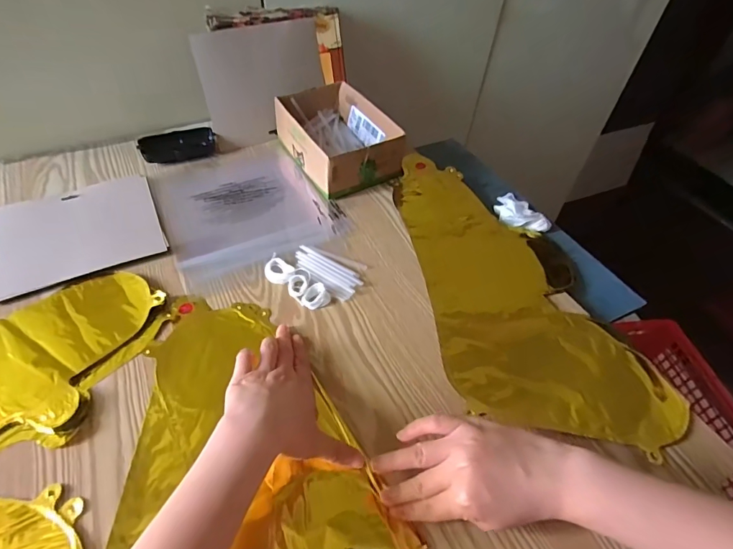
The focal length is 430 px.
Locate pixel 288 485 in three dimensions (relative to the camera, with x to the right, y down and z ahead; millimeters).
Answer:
(-65, 176, 356)

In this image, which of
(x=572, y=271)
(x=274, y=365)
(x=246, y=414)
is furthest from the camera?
(x=572, y=271)

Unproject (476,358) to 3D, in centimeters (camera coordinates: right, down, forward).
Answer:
(11.2, 8.6, 45.2)

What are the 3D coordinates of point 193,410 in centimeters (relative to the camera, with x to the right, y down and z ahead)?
(-16.1, 12.6, 39.1)

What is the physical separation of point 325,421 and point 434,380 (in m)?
0.12

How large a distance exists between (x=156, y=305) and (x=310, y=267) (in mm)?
176

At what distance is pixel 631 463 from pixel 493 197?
39.3cm

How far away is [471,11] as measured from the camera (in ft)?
2.87

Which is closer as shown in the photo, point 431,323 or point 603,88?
point 431,323

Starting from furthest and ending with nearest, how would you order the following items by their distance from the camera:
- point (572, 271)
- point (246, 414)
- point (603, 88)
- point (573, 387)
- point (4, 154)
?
point (603, 88), point (4, 154), point (572, 271), point (573, 387), point (246, 414)

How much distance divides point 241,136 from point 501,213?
42.0 centimetres

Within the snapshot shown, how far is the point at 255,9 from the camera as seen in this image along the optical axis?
66.7 centimetres

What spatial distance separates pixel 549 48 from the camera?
1.59 m

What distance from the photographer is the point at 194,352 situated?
0.43 metres

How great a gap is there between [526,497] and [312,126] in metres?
0.58

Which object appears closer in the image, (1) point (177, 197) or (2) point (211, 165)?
(1) point (177, 197)

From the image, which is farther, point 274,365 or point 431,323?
point 431,323

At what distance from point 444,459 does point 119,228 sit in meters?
0.48

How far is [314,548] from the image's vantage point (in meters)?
0.32

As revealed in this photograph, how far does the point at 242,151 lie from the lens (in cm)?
69.0

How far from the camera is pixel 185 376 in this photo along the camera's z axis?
0.41 meters

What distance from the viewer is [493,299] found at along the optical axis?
1.681ft

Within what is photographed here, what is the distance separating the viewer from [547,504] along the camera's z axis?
0.30 meters
